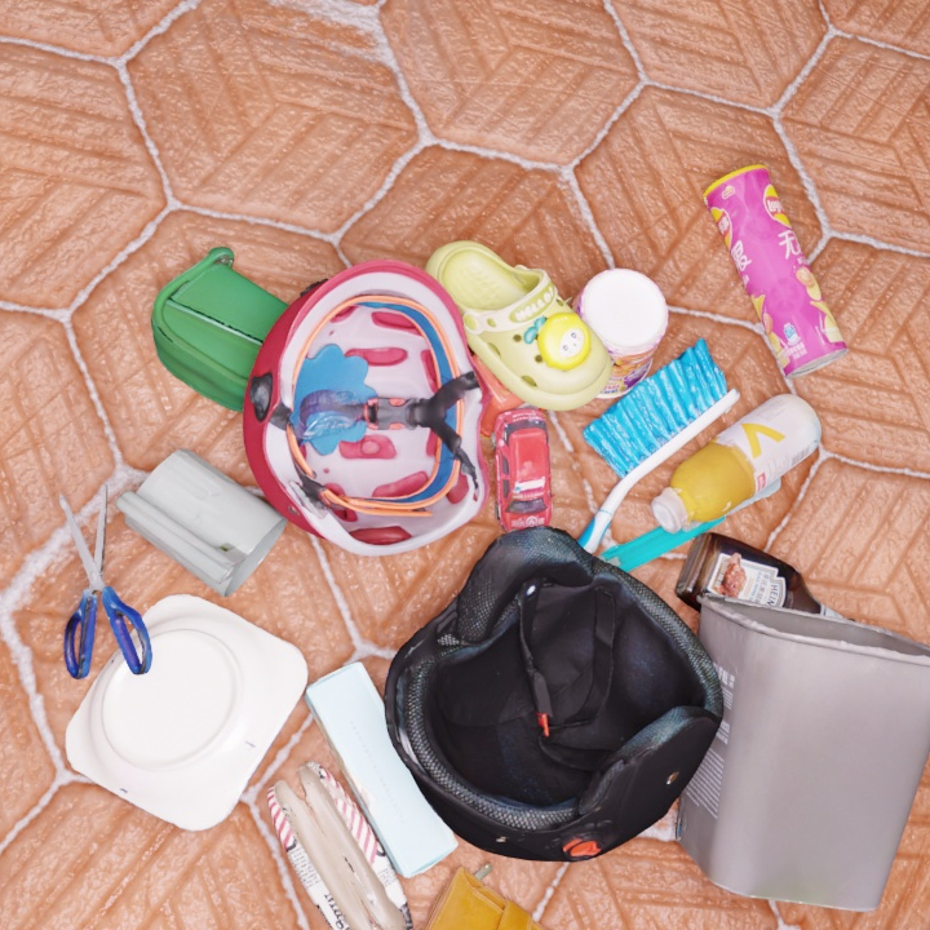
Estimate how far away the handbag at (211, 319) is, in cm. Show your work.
Opposite edges: (232, 251), (171, 373)
Physical span across the view ≈ 12.0 cm
Span in pixels = sqrt((232 - 171)^2 + (373 - 251)^2) = 136 px
Focal length ≈ 1190 px
Depth = focal length * physical span / span in pixels = 1190 * 12.0 / 136 = 105.0 cm
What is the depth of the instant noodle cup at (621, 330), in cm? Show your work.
Opposite edges: (616, 268), (616, 397)
Physical span across the view ≈ 12.3 cm
Span in pixels = 397 - 268 = 129 px
Depth = focal length * physical span / span in pixels = 1190 * 12.3 / 129 = 113.5 cm
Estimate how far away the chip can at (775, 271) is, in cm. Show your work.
Opposite edges: (730, 171), (819, 368)
Physical span across the view ≈ 22.0 cm
Span in pixels = sqrt((819 - 730)^2 + (368 - 171)^2) = 216 px
Depth = focal length * physical span / span in pixels = 1190 * 22.0 / 216 = 121.2 cm
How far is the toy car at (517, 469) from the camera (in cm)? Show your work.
Opposite edges: (517, 407), (526, 528)
Physical span across the view ≈ 10.8 cm
Span in pixels = sqrt((526 - 517)^2 + (528 - 407)^2) = 121 px
Depth = focal length * physical span / span in pixels = 1190 * 10.8 / 121 = 106.2 cm
